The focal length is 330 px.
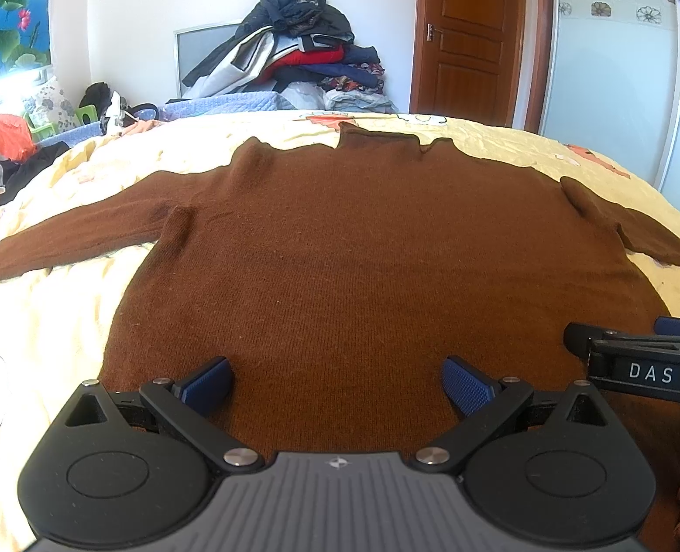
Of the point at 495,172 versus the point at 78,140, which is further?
the point at 78,140

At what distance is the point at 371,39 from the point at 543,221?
2263 mm

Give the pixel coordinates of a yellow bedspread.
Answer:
(59, 324)

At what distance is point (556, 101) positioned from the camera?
104.1 cm

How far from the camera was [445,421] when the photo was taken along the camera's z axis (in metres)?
0.119

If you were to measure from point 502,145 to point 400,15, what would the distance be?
2.043 metres

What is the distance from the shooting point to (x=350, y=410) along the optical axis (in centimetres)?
12.4

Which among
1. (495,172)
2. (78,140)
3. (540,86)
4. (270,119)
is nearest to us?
(495,172)

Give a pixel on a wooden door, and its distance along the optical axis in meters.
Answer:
[469,53], 1.870 meters

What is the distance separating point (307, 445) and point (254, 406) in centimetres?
2.8

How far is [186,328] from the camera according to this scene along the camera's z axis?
151 millimetres

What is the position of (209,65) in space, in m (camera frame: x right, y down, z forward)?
(-0.828, -1.351, 1.649)

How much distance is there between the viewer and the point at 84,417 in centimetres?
6.2

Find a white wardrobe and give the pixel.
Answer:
[613, 80]

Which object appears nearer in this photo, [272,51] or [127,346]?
[127,346]

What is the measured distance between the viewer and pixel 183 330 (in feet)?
0.491

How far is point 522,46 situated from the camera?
5.758 feet

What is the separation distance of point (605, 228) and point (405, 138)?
0.255 meters

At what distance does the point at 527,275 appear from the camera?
0.195m

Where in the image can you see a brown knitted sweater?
(342,236)

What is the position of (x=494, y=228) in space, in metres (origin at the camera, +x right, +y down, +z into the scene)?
(0.123, -0.039, 0.239)
